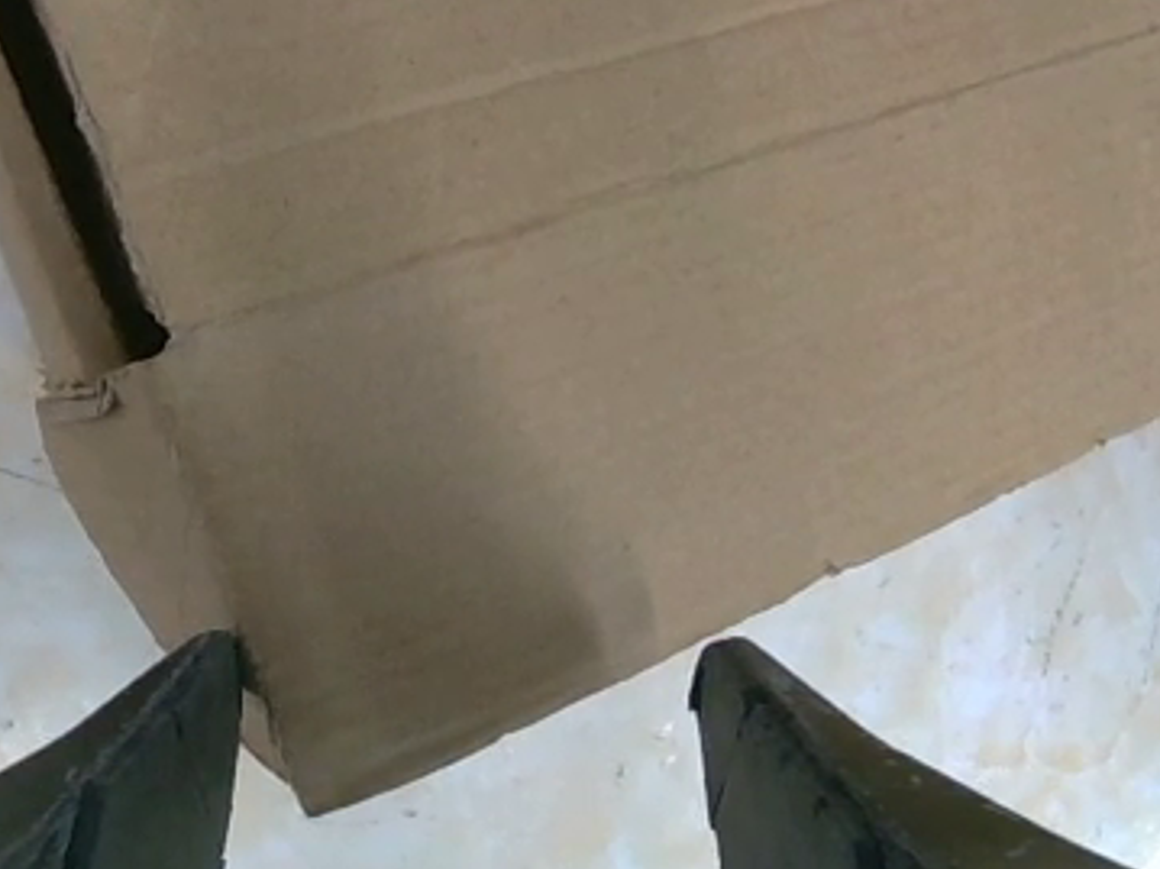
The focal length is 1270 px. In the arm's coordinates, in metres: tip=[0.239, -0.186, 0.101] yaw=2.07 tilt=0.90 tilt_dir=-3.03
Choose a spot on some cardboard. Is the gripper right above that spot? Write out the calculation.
Cardboard: at (609, 153)
Going straight down, the gripper lands at: (467, 663)
Offset right in the image: about 0.019 m
Offset up in the image: about 0.062 m
Image right, in the arm's axes = (cos(yaw), sin(yaw)) = (cos(2.07), sin(2.07)) = (-0.479, 0.878)
Image up, in the arm's axes = (-sin(yaw), cos(yaw)) = (-0.878, -0.479)
Move = offset right * image right + offset up * image up = 0.019 * (-0.479, 0.878) + 0.062 * (-0.878, -0.479) = (-0.064, -0.013) m
New position = tip + move = (0.239, -0.186) + (-0.064, -0.013) = (0.175, -0.199) m
Length of the move = sqrt((-0.064)^2 + (-0.013)^2) = 0.065 m
Lined up (within 0.02 m)? 0.065 >= 0.02, so no
